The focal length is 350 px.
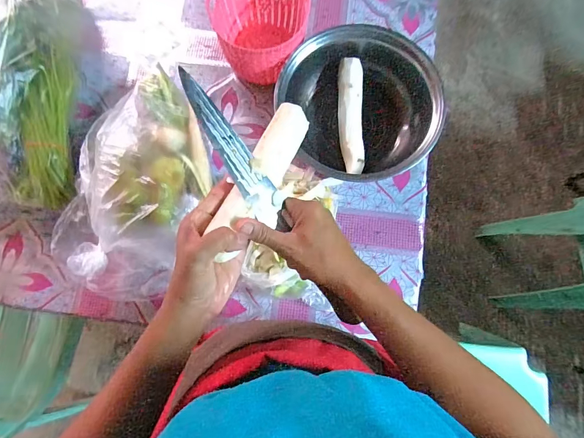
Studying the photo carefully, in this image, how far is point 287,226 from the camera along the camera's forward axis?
1.202 feet

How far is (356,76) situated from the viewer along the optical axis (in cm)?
64.5

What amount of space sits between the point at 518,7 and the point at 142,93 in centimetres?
164.5

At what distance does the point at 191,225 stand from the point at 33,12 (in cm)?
56.6

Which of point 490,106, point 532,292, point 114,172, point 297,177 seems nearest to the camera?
point 114,172

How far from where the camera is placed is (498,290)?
1.25 meters

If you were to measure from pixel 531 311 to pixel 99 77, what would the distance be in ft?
4.67

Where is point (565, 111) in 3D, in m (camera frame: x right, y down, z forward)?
(1.070, -0.420, 1.362)

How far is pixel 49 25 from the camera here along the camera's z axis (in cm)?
60.9

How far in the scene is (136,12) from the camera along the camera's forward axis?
2.380ft

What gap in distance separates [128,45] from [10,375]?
805 mm

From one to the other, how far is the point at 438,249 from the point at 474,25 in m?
0.98

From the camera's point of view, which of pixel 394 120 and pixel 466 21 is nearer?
pixel 394 120

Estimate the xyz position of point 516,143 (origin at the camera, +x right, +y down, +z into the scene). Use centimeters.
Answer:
(89.4, -30.1, 138.7)

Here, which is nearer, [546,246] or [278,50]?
[278,50]

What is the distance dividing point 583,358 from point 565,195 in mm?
576

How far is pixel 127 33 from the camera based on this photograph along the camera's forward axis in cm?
71.2

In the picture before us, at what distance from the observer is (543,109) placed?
136.6 centimetres

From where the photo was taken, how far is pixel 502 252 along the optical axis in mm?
1239

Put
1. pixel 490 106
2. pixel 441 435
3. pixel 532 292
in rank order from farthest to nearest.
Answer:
pixel 490 106 → pixel 532 292 → pixel 441 435

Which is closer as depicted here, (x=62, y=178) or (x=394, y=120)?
(x=62, y=178)

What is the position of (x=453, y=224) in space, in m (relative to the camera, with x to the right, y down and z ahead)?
(0.592, 0.019, 1.277)

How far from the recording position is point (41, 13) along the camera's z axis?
1.980 ft
